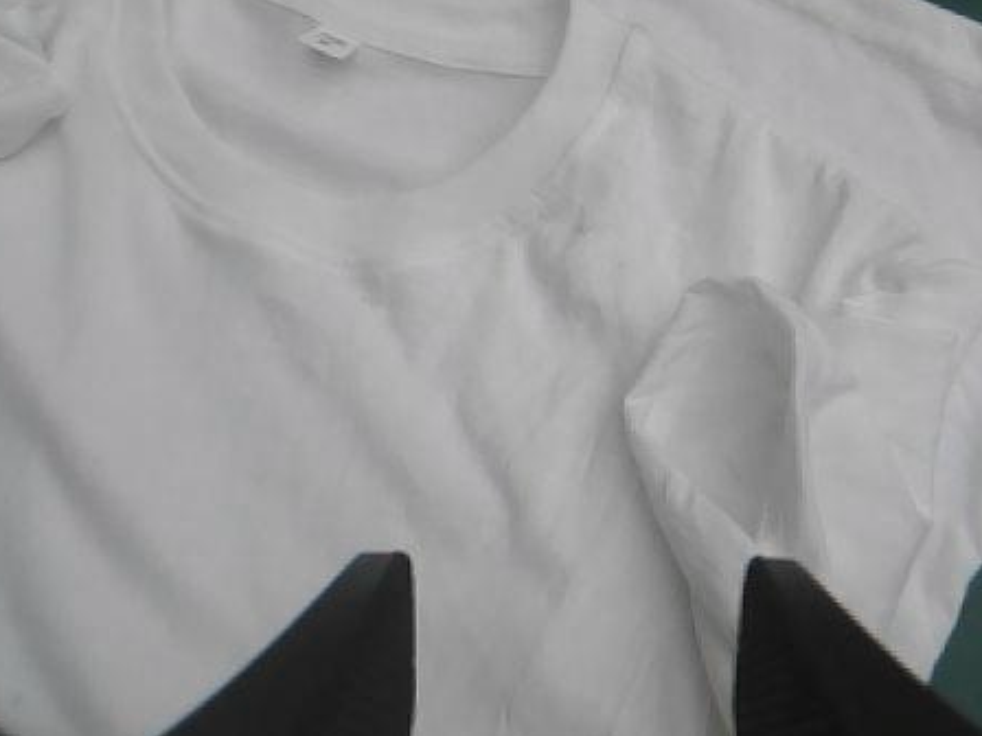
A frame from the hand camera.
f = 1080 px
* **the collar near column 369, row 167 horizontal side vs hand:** Left
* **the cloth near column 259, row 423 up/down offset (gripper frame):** 0.061 m down
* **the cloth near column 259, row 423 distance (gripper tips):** 0.217 m
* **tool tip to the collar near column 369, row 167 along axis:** 0.236 m
